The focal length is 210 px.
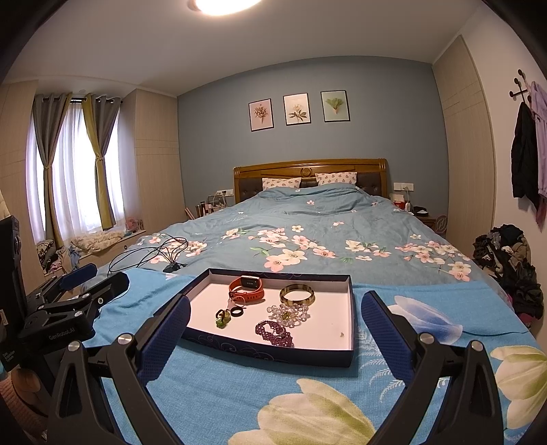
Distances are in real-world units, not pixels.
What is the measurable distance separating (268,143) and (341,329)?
95.30 inches

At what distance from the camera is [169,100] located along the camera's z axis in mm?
2324

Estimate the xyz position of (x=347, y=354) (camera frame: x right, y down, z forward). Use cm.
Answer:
(8.1, 13.1, 19.9)

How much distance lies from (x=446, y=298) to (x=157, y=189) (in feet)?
9.71

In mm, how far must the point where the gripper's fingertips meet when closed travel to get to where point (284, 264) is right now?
512

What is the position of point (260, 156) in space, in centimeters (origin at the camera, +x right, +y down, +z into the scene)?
(-17.6, -97.5, 242.0)

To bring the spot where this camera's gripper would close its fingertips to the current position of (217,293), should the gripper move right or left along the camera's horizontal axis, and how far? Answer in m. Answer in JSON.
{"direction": "left", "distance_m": 0.115}

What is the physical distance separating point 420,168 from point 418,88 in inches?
40.43

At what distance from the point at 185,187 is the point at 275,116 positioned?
165.7cm

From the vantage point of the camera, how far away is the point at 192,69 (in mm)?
1801

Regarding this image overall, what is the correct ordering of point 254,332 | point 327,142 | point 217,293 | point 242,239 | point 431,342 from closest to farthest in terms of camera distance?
1. point 431,342
2. point 254,332
3. point 217,293
4. point 242,239
5. point 327,142

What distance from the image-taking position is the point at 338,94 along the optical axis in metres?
1.92

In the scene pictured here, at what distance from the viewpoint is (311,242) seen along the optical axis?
896mm

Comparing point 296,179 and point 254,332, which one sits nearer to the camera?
point 254,332

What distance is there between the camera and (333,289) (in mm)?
371

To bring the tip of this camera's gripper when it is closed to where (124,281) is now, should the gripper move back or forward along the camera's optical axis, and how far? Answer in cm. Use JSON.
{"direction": "forward", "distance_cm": 2.0}

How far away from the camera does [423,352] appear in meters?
0.06

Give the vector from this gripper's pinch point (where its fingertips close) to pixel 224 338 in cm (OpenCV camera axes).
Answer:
(-6.5, 9.1, 11.0)

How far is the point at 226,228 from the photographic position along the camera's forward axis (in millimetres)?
1165

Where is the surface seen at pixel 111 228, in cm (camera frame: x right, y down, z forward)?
(-202.0, -10.6, 202.3)

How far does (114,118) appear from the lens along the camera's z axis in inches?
69.73

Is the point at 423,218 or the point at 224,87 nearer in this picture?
the point at 423,218

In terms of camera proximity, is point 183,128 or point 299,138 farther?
point 183,128

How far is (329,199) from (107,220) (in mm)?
2524

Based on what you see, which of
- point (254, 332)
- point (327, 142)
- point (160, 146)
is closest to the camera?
point (254, 332)

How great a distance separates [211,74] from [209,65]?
249 mm

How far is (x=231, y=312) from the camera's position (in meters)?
0.33
